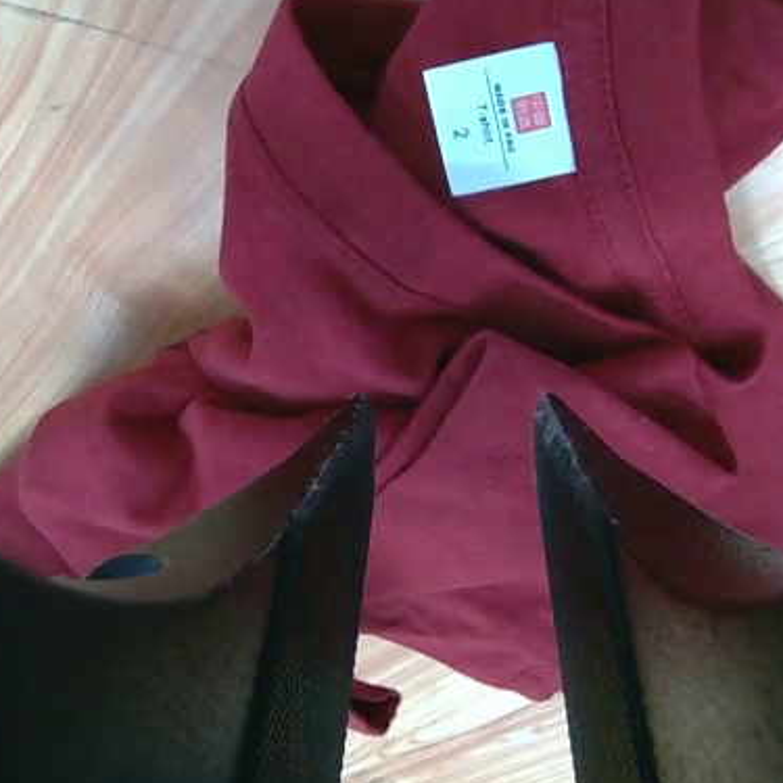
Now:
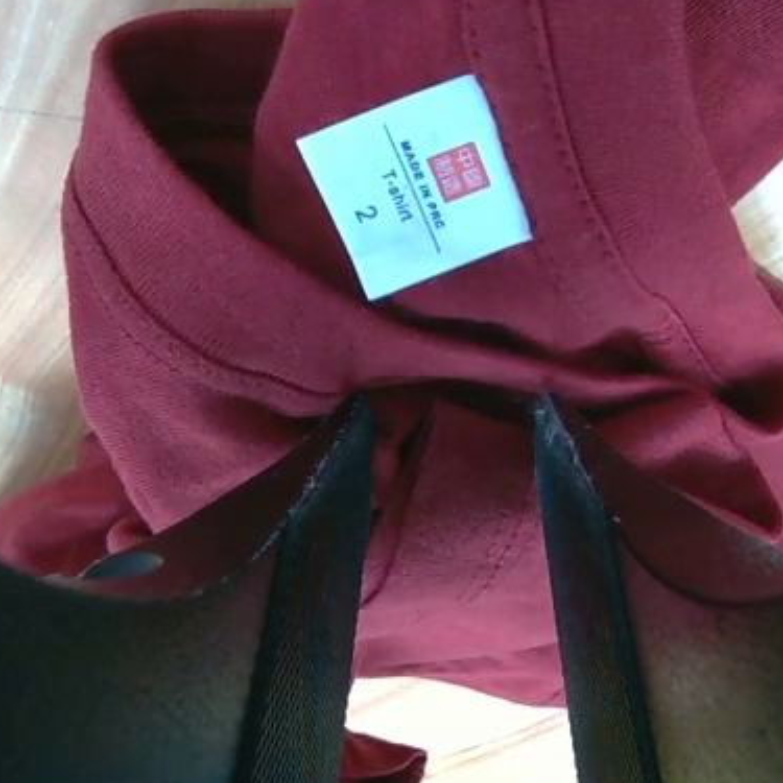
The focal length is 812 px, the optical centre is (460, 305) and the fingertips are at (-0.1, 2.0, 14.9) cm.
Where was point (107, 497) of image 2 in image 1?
[182, 382]
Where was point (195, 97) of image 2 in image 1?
[339, 53]
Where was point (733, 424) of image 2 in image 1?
[705, 373]
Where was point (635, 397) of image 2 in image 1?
[631, 341]
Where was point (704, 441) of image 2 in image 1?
[681, 388]
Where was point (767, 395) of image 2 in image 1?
[733, 356]
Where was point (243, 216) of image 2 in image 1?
[369, 126]
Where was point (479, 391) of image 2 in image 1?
[513, 307]
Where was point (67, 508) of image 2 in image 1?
[150, 387]
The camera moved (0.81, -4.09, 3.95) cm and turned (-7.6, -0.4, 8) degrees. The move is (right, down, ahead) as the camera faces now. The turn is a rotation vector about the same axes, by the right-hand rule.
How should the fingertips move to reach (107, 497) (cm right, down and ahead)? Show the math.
Same point in image 1: (182, 382)
Lens distortion: small
Without the rotation = (182, 382) rotated by (7.6, 0.4, -8) degrees = (196, 312)
Disparity in y = 312 − 497 = -185 px
Pixels from centre = 312 − 305 = 7 px
Depth = (focal length × move down − pixels from centre × move ahead) / disparity = (812 × (-4.09) − 7 × 3.95) / (-185) = (-3321.08 − 27.65) / (-185) = -3348.73 / (-185) = 18.1 cm
Right of the camera = (x − centre x) × depth / focal length = (107 − 460) × 18.1 / 812 = -7.9 cm
Down from the camera = (y − centre y) × depth / focal length = (497 − 305) × 18.1 / 812 = 4.3 cm
Offset = (right, down, depth) − fingertips = (-7.9, 4.3, 18.1) − (-0.1, 2.0, 14.9) = (-7.8, 2.3, 3.2) cm
Is that point where the fingertips would close? no
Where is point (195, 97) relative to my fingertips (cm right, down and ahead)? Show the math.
Same point in image 1: (339, 53)
Lens distortion: small
Without the rotation = (339, 53) rotated by (7.6, 0.4, -8) degrees = (295, -50)
Disparity in y = -50 − 97 = -147 px
Pixels from centre = -50 − 305 = -355 px
Depth = (focal length × move down − pixels from centre × move ahead) / disparity = (812 × (-4.09) − (-355) × 3.95) / (-147) = (-3321.08 − (-1402.25)) / (-147) = -1918.83 / (-147) = 13.1 cm
Right of the camera = (x − centre x) × depth / focal length = (195 − 460) × 13.1 / 812 = -4.3 cm
Down from the camera = (y − centre y) × depth / focal length = (97 − 305) × 13.1 / 812 = -3.4 cm
Offset = (right, down, depth) − fingertips = (-4.3, -3.4, 13.1) − (-0.1, 2.0, 14.9) = (-4.2, -5.4, -1.8) cm
Is that point where the fingertips would close? no
